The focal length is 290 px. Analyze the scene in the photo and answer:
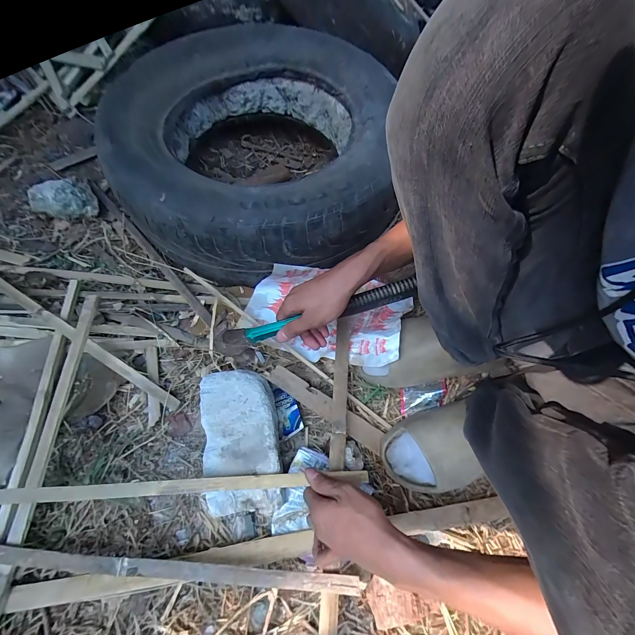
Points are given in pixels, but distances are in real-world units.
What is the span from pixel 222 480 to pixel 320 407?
17.3 cm

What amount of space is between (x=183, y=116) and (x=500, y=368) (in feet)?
2.79

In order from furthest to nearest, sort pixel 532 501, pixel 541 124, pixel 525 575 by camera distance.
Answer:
pixel 525 575
pixel 532 501
pixel 541 124

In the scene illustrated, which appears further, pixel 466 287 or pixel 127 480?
pixel 127 480

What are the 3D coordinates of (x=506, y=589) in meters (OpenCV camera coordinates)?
(0.169, 0.243, 0.260)

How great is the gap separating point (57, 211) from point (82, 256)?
95 mm

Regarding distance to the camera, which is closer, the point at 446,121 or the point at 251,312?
the point at 446,121

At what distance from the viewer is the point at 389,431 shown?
47.3cm

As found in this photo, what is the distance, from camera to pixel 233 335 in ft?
1.36

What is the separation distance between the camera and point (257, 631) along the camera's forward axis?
1.190 ft

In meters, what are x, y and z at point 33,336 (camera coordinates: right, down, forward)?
(-0.525, 0.035, 0.538)

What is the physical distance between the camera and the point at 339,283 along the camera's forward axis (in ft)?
1.18

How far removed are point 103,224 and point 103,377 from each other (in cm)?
34.1

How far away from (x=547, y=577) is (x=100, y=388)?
0.60 m

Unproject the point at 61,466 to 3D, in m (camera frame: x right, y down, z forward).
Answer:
(-0.403, 0.234, 0.457)

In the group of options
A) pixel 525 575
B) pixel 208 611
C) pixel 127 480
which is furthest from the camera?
pixel 127 480

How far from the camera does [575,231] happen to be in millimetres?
211

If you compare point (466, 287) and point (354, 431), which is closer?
point (466, 287)

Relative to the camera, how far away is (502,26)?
5.02 inches

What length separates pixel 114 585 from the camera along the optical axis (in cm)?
37.0

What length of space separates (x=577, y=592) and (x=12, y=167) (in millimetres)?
1095

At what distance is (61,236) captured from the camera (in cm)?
61.7

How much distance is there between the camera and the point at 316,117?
0.71m
